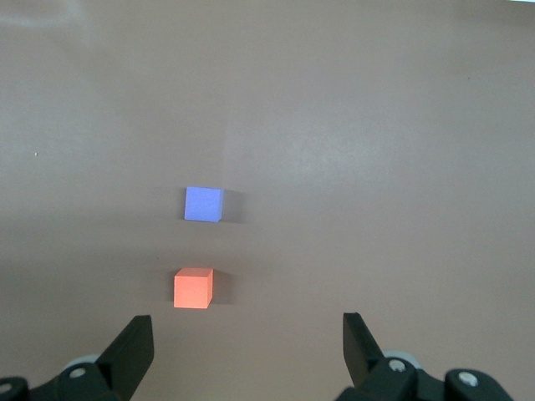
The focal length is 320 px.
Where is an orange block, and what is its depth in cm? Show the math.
Pixel: (194, 281)
Opposite edges: (193, 268), (193, 307)
Size in the image = 307 − 268 = 39 px
Real size ≈ 7.4 cm
Depth = focal length × real size / size in the image = 320 × 7.4 / 39 = 60.7 cm
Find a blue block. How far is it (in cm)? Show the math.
Pixel: (203, 200)
Opposite edges: (186, 203), (222, 205)
Size in the image = √((222 − 186)² + (205 − 203)²) = 36 px
Real size ≈ 6.6 cm
Depth = focal length × real size / size in the image = 320 × 6.6 / 36 = 58.7 cm
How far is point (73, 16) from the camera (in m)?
0.617
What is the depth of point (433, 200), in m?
0.646
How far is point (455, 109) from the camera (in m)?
0.631
